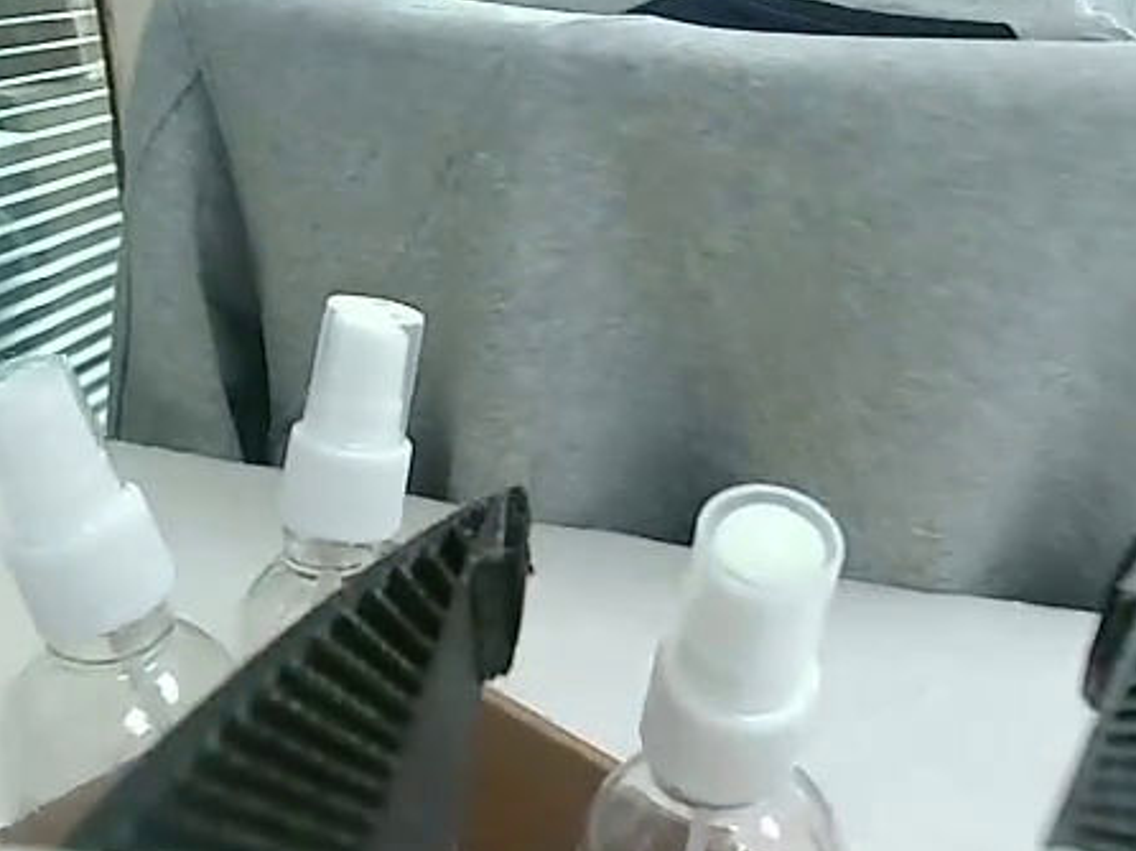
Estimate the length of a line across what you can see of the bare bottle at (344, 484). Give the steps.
True span ≈ 2.2 cm
Edge pixels: (286, 468), (404, 501)
Span in the image = √((404 − 286)² + (501 − 468)²) = 123 px
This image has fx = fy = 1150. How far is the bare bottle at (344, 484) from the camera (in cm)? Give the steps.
Distance = focal length × true span / span in the image = 1150 × 2.2 / 123 = 20.6 cm
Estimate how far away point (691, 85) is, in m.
0.365
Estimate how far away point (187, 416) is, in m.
0.513
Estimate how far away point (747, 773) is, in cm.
15.4
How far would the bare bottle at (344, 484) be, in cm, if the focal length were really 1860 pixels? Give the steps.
Distance = focal length × true span / span in the image = 1860 × 2.2 / 123 = 33.3 cm
